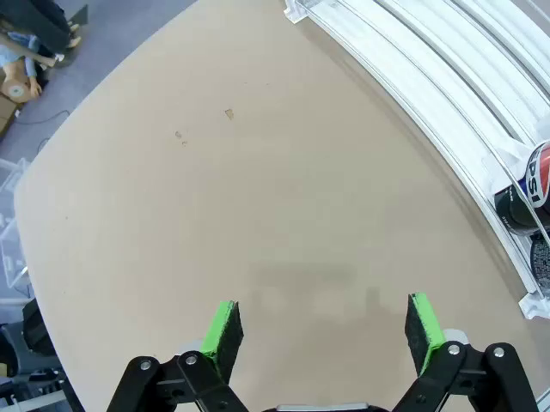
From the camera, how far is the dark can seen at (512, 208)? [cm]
Looks like 18 cm.
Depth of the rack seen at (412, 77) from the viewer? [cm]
Looks like 24 cm.
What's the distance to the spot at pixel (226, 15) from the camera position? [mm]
Looks like 317 mm.
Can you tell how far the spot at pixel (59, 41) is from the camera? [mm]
The depth is 1691 mm.
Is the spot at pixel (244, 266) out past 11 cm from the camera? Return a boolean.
true
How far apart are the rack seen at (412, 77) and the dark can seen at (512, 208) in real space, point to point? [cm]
Approximately 14 cm.
